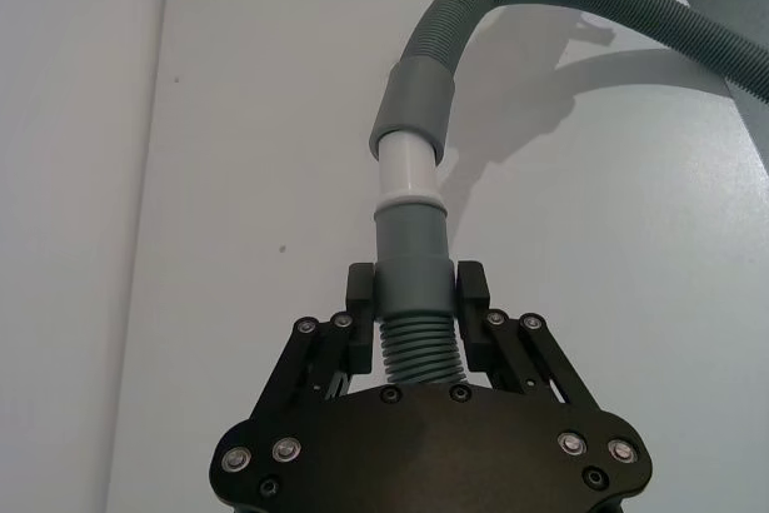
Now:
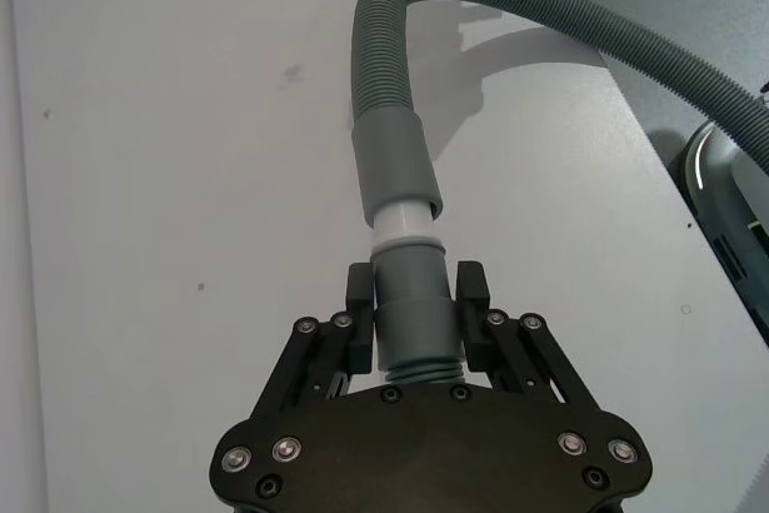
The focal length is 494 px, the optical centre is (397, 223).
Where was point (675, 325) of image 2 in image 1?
[768, 367]
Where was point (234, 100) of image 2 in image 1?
[342, 86]
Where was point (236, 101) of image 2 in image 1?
[344, 87]
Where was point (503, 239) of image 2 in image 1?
[586, 249]
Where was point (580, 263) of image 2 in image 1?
[667, 285]
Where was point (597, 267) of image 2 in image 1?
[685, 291]
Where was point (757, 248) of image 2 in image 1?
out of view
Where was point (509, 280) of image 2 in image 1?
[587, 291]
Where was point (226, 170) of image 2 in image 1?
[324, 149]
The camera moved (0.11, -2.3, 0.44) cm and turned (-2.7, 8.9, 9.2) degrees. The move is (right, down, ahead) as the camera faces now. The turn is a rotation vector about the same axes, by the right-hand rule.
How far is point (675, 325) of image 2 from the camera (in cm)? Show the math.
Match in image 1: (768, 367)
Lens distortion: small
Corrected for the turn = (768, 367) rotated by (2.7, -8.9, -9.2) degrees = (671, 281)
Parallax in y = 281 - 325 = -44 px
Pixels from centre = 281 - 223 = 58 px
Depth = (focal length · move down - pixels from centre · move ahead) / parallax = (494 · (-2.3) - 58 · 0.44) / (-44) = (-1136.2 - 25.52) / (-44) = -1161.72 / (-44) = 26.4 cm
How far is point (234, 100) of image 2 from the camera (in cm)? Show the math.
Match in image 1: (342, 86)
Lens distortion: small
Corrected for the turn = (342, 86) rotated by (2.7, -8.9, -9.2) degrees = (237, 73)
Parallax in y = 73 - 100 = -27 px
Pixels from centre = 73 - 223 = -150 px
Depth = (focal length · move down - pixels from centre · move ahead) / parallax = (494 · (-2.3) - (-150) · 0.44) / (-27) = (-1136.2 - (-66)) / (-27) = -1070.2 / (-27) = 39.6 cm
